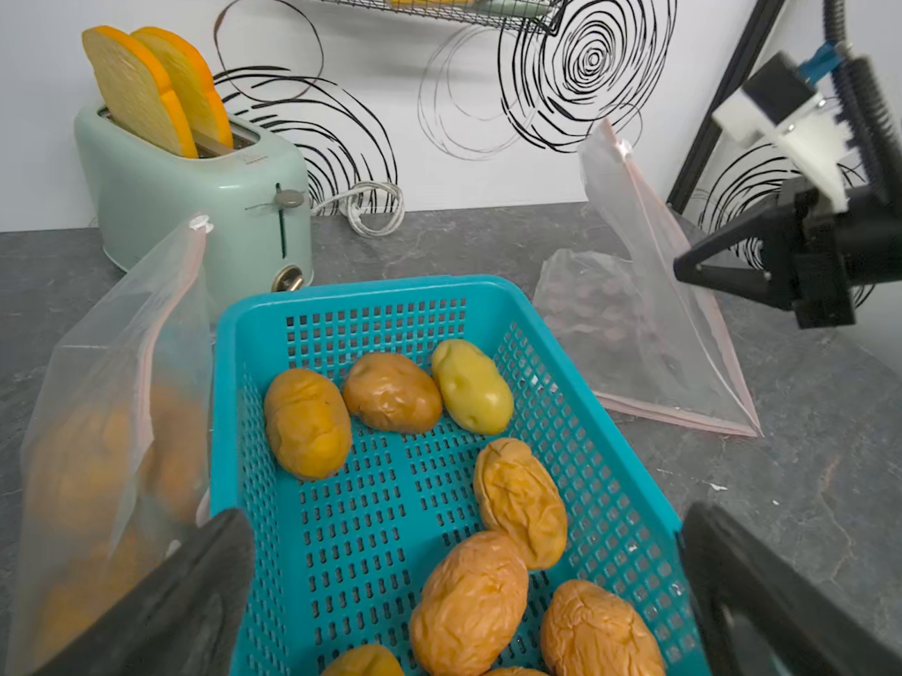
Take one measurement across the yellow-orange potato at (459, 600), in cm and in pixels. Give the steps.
Physical span ≈ 6.0 cm
Endpoints: (426, 584), (516, 629)
Span in pixels = sqrt((516 - 426)^2 + (629 - 584)^2) = 101 px
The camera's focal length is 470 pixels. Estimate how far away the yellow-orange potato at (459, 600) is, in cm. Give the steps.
Distance from the camera = focal length * physical span / span in pixels = 470 * 6.0 / 101 = 27.9 cm
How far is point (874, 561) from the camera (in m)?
0.41
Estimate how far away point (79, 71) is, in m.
0.50
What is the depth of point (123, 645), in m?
0.06
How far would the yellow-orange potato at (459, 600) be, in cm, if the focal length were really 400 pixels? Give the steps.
Distance from the camera = focal length * physical span / span in pixels = 400 * 6.0 / 101 = 23.8 cm
